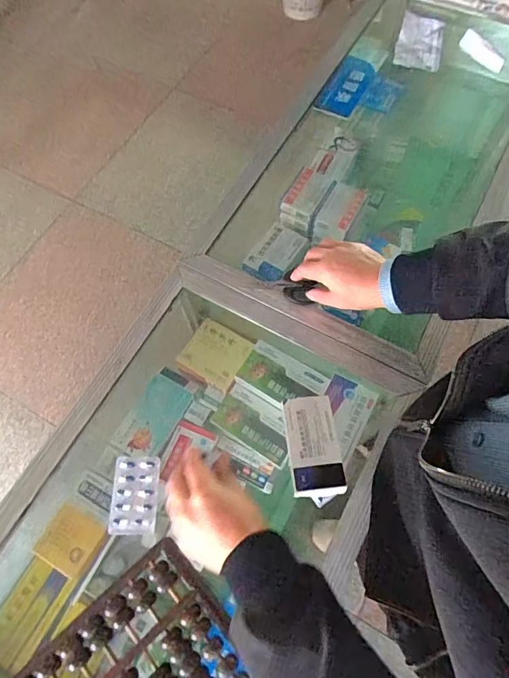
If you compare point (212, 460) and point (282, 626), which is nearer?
point (282, 626)

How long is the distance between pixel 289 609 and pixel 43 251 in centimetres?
168.7

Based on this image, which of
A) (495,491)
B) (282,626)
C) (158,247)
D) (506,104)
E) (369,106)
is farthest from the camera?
(158,247)

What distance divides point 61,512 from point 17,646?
18.3 centimetres

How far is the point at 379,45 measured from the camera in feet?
2.943

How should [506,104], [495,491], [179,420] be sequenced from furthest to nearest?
[506,104] → [179,420] → [495,491]

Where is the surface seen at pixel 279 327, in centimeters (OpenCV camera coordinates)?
(3.6, -1.7, 59.0)

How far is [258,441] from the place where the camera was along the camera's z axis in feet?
2.261

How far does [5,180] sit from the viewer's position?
72.65 inches

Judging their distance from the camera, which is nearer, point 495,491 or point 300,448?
point 495,491

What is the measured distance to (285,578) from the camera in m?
0.372

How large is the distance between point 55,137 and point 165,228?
68.4 cm

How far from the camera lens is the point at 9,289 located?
1610 millimetres

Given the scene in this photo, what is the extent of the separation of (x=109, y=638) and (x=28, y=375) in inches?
48.02

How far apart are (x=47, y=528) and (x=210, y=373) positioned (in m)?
0.342

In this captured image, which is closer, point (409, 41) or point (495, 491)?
point (495, 491)

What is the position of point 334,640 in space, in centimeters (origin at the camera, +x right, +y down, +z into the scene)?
(6.3, 24.0, 33.3)

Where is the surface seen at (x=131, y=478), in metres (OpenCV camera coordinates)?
(-0.152, 0.172, 0.516)

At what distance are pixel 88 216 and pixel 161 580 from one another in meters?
1.539

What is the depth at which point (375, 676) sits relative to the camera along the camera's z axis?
0.315 meters

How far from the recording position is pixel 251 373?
2.256ft

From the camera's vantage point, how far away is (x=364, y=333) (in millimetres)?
579

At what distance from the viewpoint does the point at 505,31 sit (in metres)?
0.873
